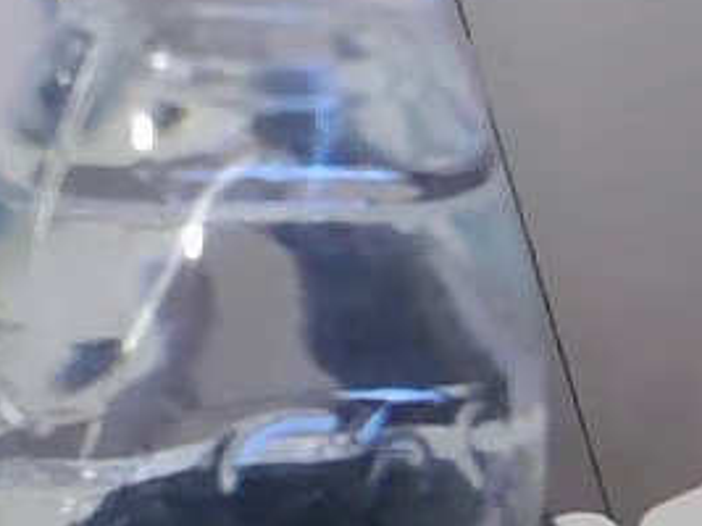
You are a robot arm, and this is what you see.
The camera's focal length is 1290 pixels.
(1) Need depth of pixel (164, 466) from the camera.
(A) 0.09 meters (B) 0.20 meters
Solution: (A)
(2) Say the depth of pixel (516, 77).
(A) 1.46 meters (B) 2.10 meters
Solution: (A)
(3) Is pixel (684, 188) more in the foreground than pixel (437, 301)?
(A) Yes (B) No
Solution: (B)
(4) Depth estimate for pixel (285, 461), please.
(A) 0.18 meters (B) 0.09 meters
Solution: (B)
